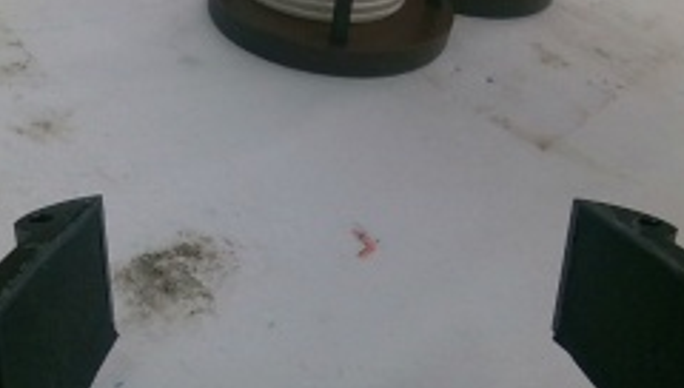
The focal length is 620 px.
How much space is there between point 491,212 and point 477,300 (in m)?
0.039

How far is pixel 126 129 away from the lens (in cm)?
19.6

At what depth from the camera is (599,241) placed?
96 mm

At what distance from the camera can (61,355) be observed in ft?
0.266

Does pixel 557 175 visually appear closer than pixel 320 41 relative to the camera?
Yes

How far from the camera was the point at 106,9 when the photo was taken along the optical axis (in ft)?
0.839

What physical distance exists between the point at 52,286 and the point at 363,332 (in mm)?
88

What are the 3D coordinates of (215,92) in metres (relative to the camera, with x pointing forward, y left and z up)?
(0.221, 0.046, 0.036)

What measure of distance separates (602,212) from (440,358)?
0.219 ft

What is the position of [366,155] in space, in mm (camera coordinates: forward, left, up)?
(209, -7, 13)

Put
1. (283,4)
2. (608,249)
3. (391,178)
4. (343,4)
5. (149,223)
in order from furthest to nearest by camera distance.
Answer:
(283,4), (343,4), (391,178), (149,223), (608,249)

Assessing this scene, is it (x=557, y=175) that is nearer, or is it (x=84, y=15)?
(x=557, y=175)

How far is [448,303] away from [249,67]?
0.125m

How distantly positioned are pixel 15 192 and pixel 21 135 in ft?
0.091

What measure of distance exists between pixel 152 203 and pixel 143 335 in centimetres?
4.6

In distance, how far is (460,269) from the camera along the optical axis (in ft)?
0.578

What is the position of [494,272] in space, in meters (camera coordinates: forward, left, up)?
(0.178, -0.042, -0.022)

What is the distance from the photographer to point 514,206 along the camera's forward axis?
0.203 m

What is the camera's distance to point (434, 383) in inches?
5.70

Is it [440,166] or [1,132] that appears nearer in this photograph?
[1,132]

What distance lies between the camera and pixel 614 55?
1.007 feet

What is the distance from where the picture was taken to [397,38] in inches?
10.00

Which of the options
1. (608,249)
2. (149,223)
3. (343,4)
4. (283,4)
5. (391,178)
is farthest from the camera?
(283,4)
